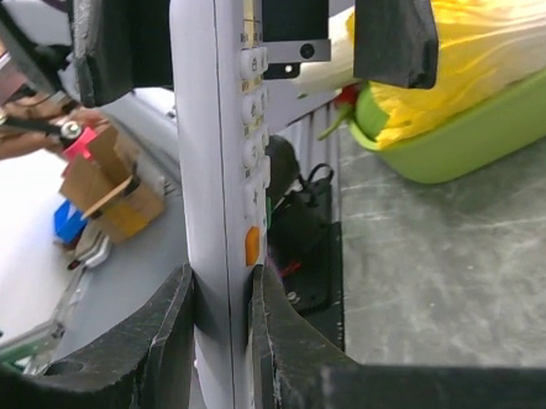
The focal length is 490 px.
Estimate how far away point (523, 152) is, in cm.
44.9
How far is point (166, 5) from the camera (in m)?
0.18
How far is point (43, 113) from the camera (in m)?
1.29
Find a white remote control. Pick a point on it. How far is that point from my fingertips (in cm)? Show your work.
Where the fingertips would meet: pixel (225, 276), depth ≈ 14.9 cm
White remote control: pixel (221, 63), depth ≈ 11.2 cm
Forward = object depth - fingertip depth = 11.2 - 14.9 = -3.7 cm
Right of the fingertips ≈ 0.1 cm
Down from the fingertips ≈ -5.3 cm
Total distance = √(forward² + right² + down²) = √((-3.7)² + 0.1² + (-5.3)²) = 6.5 cm
